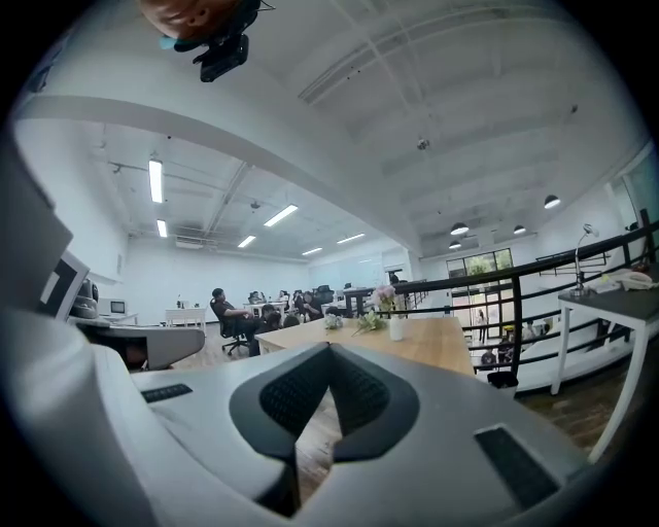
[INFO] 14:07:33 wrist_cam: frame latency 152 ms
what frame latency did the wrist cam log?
The wrist cam logged a frame latency of 152 ms.
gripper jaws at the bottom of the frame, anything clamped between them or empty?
Empty, nothing held
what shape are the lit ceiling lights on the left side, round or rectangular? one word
Rectangular
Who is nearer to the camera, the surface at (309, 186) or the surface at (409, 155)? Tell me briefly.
the surface at (309, 186)
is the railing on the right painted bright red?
No, it's black
